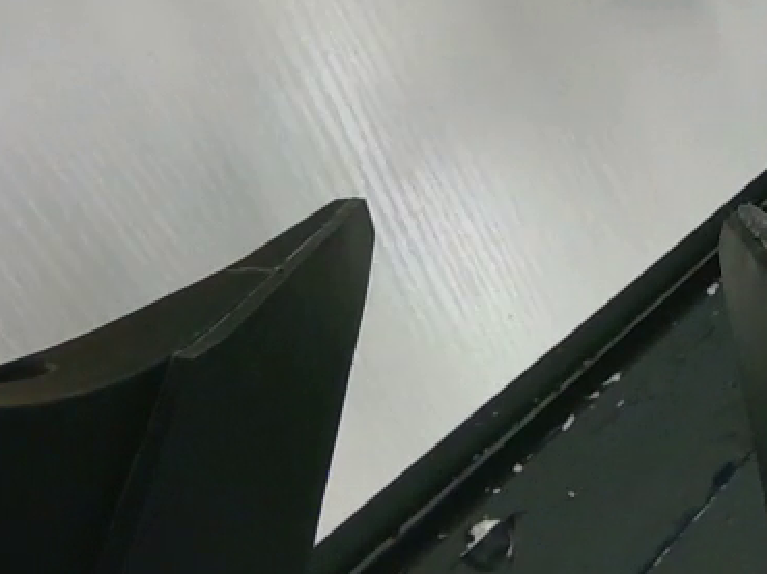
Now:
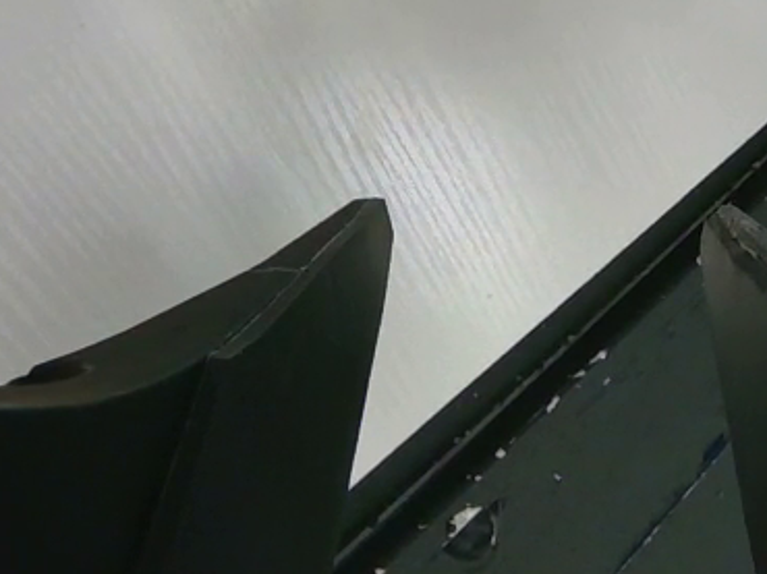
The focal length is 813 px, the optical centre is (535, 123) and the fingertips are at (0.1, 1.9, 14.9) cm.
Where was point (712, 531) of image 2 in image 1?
[722, 554]
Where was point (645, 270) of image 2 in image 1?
[658, 300]
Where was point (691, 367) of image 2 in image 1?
[701, 394]
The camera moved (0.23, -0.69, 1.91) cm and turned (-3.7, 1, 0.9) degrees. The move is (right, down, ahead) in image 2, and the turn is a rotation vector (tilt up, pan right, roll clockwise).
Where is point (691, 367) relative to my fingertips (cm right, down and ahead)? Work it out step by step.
Same point in image 1: (701, 394)
Lens distortion: small
Without the rotation = (701, 394) rotated by (3.7, -1, -0.9) degrees = (687, 334)
Parallax in y = 334 - 367 = -33 px
Pixels from centre = 334 - 123 = 211 px
Depth = (focal length * move down - pixels from centre * move ahead) / parallax = (813 * (-0.69) - 211 * 1.91) / (-33) = (-560.97 - 403.01) / (-33) = -963.98 / (-33) = 29.2 cm
Right of the camera = (x - centre x) * depth / focal length = (691 - 535) * 29.2 / 813 = 5.6 cm
Down from the camera = (y - centre y) * depth / focal length = (367 - 123) * 29.2 / 813 = 8.8 cm
Offset = (right, down, depth) - fingertips = (5.6, 8.8, 29.2) - (0.1, 1.9, 14.9) = (5.5, 6.9, 14.3) cm
Would the fingertips close on that exact spot? no
